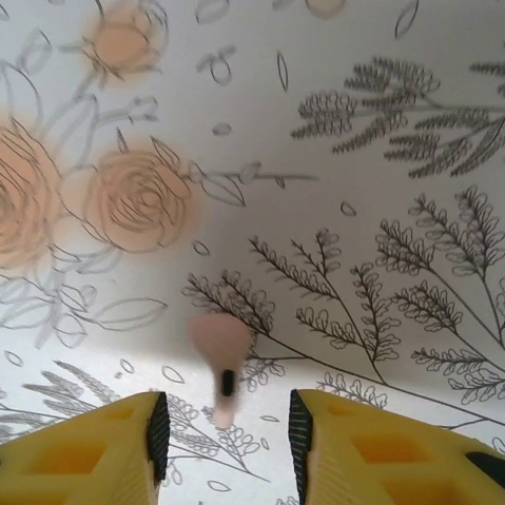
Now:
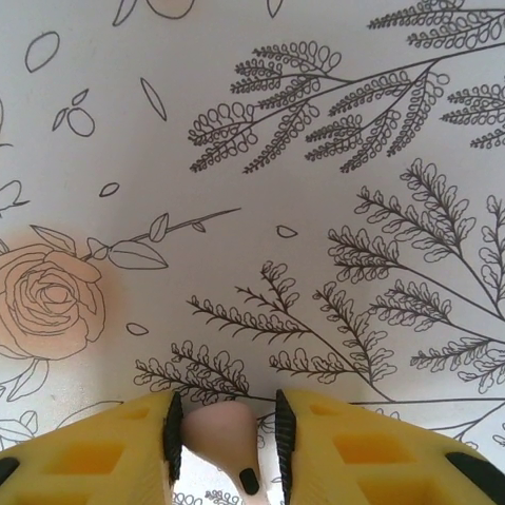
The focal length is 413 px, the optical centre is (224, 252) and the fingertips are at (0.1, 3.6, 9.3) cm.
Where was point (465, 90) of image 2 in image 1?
out of view
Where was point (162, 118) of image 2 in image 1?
[283, 88]
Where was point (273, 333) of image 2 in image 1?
[308, 290]
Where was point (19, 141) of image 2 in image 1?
[168, 71]
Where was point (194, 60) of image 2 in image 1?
[324, 52]
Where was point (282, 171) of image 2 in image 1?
[361, 160]
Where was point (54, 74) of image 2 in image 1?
[214, 29]
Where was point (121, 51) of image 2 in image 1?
[272, 28]
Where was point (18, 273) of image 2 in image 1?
[127, 173]
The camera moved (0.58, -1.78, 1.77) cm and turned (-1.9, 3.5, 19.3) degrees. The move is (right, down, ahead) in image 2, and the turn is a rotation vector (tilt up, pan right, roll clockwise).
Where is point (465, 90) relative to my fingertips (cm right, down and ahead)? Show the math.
Match in image 1: out of view, so can't triangulate
Estimated depth ≈ 7.7 cm
Right of the camera = (x − centre x) × depth / focal length = (465 − 224) × 7.7 / 413 = 4.5 cm
Down from the camera = (y − centre y) × depth / focal length = (90 − 252) × 7.7 / 413 = -3.0 cm
From the fingertips = (right, down, depth) − fingertips = (4.5, -3.0, 7.7) − (0.1, 3.6, 9.3) = (4.4, -6.6, -1.6) cm
Is that point where the fingertips would close? no
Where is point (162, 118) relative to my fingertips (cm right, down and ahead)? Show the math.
Match in image 1: (283, 88)
Lens distortion: small
Without the rotation = (283, 88) rotated by (1.9, -3.5, -19.3) degrees = (198, 66)
Parallax in y = 66 − 118 = -52 px
Pixels from centre = 66 − 252 = -186 px
Depth = (focal length × move down − pixels from centre × move ahead) / parallax = (413 × (-1.78) − (-186) × 1.77) / (-52) = (-735.14 − (-329.22)) / (-52) = -405.92 / (-52) = 7.8 cm
Right of the camera = (x − centre x) × depth / focal length = (162 − 224) × 7.8 / 413 = -1.2 cm
Down from the camera = (y − centre y) × depth / focal length = (118 − 252) × 7.8 / 413 = -2.5 cm
From the fingertips = (right, down, depth) − fingertips = (-1.2, -2.5, 7.8) − (0.1, 3.6, 9.3) = (-1.3, -6.1, -1.5) cm
Is that point where the fingertips would close? no
